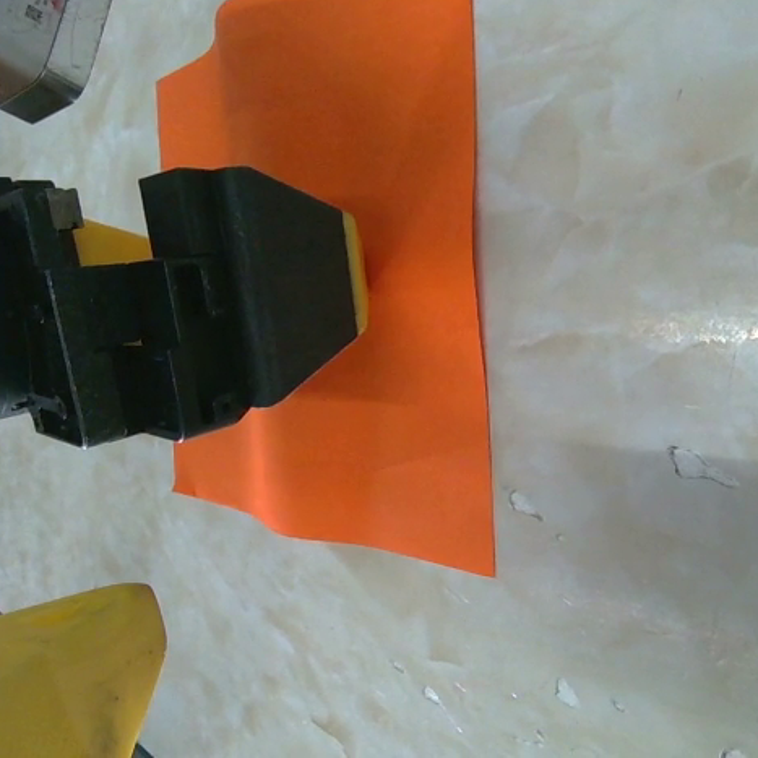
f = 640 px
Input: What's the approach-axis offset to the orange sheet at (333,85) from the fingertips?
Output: roughly 17.4 cm
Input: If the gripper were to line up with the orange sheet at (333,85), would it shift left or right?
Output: left
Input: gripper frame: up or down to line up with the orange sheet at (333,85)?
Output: up
